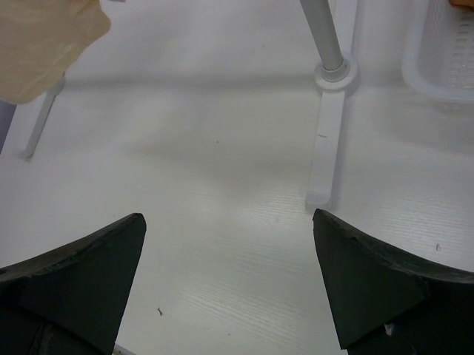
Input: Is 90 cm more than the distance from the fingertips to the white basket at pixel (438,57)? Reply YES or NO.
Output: YES.
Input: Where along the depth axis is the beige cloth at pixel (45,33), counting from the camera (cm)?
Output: ~35.9 cm.
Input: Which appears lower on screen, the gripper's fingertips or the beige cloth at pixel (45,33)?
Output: The gripper's fingertips.
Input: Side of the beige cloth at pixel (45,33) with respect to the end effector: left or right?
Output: Left.
